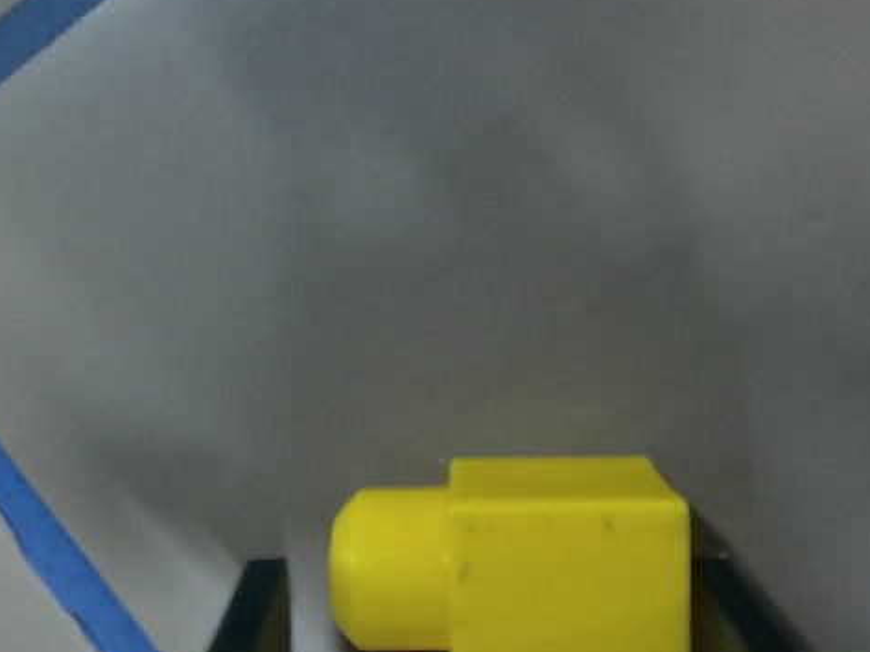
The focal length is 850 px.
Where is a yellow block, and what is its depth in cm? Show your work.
Position in the image: (531, 568)
Opposite edges: (332, 591), (688, 591)
Apparent size = 688 − 332 = 356 px
True size ≈ 5.6 cm
Depth = focal length × true size / apparent size = 850 × 5.6 / 356 = 13.4 cm
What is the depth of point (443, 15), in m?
0.150
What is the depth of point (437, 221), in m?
0.151
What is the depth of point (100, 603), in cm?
15.6
